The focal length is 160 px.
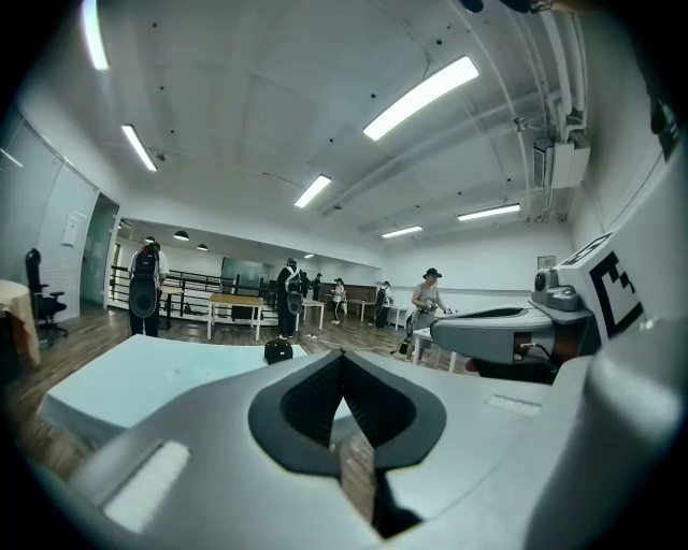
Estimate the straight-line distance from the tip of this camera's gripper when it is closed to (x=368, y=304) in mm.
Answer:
6536

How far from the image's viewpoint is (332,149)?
2498 mm

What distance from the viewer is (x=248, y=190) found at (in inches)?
139.14

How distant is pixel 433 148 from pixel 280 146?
264.2 centimetres

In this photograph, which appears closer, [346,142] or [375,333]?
[346,142]

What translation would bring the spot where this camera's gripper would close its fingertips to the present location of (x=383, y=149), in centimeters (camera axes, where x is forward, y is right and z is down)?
(217.1, 66.7, -211.2)

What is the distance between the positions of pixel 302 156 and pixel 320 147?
0.446 meters

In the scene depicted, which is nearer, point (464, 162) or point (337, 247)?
point (464, 162)

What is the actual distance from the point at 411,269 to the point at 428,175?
3227 millimetres

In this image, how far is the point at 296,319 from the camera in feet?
11.046

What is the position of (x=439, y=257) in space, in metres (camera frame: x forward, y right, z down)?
(4.482, 2.921, -0.478)

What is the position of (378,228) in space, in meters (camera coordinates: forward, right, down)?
(4.939, 1.140, -1.414)

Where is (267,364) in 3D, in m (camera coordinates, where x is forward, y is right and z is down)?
(0.807, -0.432, 0.526)

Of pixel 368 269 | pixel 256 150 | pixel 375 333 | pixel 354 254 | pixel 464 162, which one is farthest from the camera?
pixel 368 269

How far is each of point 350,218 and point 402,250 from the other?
7.107ft

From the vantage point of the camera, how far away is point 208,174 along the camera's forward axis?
2.898 meters

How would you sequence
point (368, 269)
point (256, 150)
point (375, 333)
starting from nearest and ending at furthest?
point (256, 150)
point (375, 333)
point (368, 269)

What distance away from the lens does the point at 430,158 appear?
206.4cm

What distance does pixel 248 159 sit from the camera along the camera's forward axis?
106.73 inches

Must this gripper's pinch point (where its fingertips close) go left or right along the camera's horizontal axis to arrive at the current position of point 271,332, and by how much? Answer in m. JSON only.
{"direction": "left", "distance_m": 1.641}

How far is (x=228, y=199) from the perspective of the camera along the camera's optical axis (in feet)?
10.732

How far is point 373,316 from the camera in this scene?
6372mm

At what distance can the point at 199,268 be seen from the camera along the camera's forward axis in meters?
6.279

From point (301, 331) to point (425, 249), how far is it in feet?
14.487

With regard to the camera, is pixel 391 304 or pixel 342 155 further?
pixel 391 304

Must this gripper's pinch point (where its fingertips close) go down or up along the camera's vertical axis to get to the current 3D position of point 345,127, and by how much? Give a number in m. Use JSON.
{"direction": "up", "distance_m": 2.308}

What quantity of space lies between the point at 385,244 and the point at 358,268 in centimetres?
162.2
